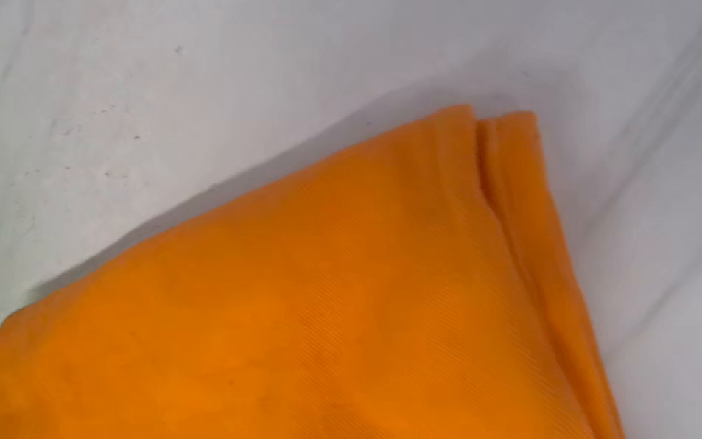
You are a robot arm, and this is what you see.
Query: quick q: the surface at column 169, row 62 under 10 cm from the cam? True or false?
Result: False.
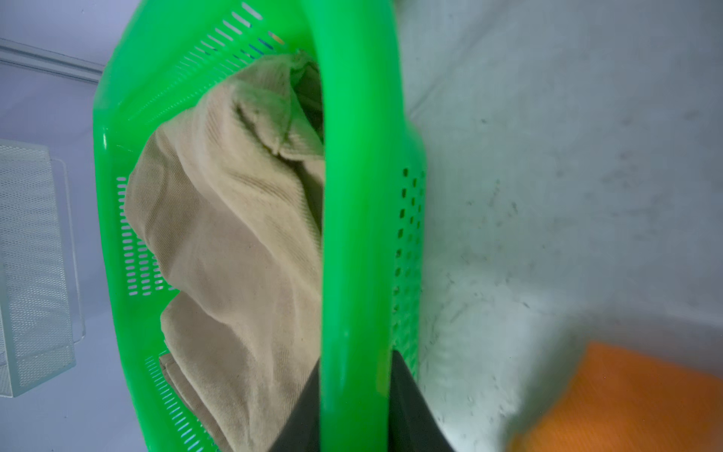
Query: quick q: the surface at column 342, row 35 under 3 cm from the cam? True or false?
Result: False.
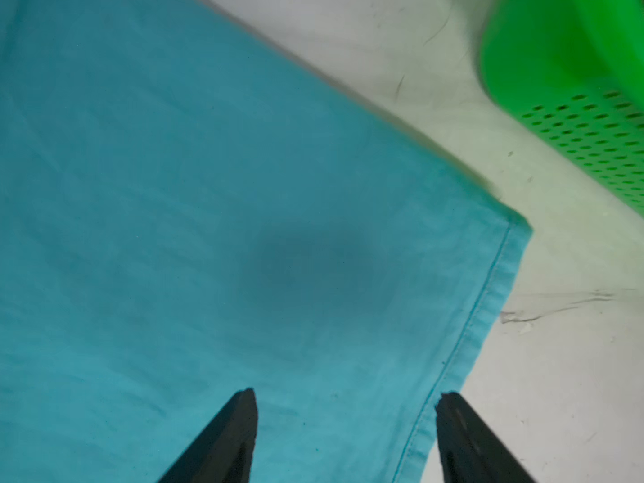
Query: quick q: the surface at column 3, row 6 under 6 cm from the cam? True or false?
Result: False.
